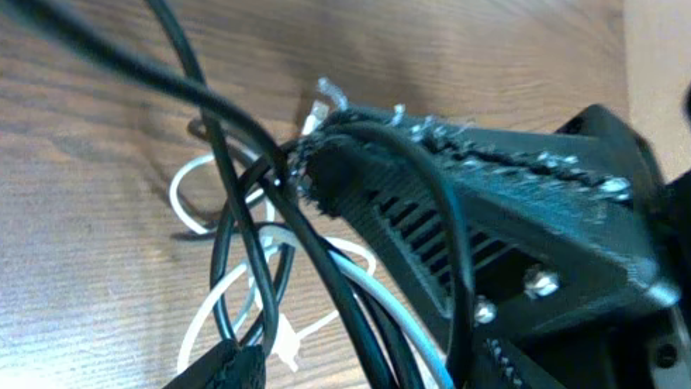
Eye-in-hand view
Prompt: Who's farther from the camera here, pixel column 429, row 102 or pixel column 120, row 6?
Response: I'd go with pixel column 429, row 102.

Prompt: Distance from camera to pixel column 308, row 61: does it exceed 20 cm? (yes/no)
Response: yes

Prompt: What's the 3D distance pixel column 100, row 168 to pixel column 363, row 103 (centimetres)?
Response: roughly 21 cm

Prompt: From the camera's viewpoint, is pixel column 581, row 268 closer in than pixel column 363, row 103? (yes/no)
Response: yes

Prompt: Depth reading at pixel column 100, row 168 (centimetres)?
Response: It's about 26 cm away.

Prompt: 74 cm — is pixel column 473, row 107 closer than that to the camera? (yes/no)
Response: yes

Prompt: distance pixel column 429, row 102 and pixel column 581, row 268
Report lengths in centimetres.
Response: Estimated: 36 cm.

